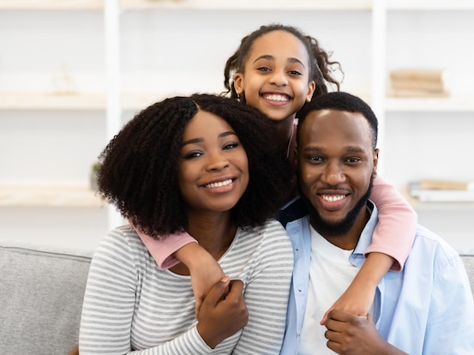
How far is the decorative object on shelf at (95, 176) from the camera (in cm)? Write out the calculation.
Endpoints: (96, 161), (93, 190)
Actual size ≈ 13.9 cm
Size in pixels = √((96 - 93)² + (190 - 161)²) = 29 px
Focal length ≈ 710 px
Depth = focal length · actual size / size in pixels = 710 · 13.9 / 29 = 340.3 cm
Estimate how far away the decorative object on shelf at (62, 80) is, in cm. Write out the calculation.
Endpoints: (64, 62), (64, 95)
Actual size ≈ 15.9 cm
Size in pixels = 95 - 62 = 33 px
Depth = focal length · actual size / size in pixels = 710 · 15.9 / 33 = 342.1 cm
